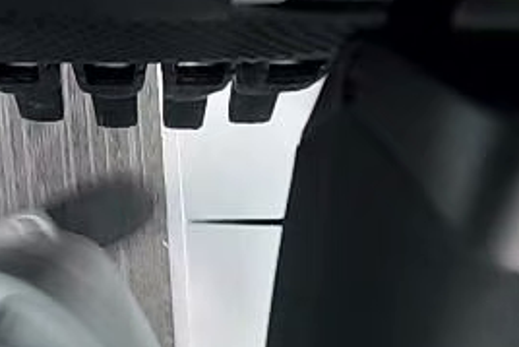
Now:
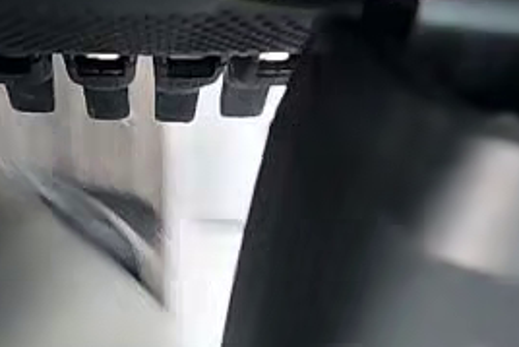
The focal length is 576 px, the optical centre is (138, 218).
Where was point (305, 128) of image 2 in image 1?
on the gripper
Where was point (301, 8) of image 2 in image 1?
on the gripper
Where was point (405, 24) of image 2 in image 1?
on the gripper
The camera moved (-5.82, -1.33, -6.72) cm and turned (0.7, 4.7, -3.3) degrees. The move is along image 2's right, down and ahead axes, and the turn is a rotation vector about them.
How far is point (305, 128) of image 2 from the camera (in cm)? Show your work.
Same point in image 1: it moves with the camera, so can't triangulate
Depth ≈ 5.9 cm
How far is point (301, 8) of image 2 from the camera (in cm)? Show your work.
Same point in image 1: it moves with the camera, so can't triangulate
Depth ≈ 6.7 cm
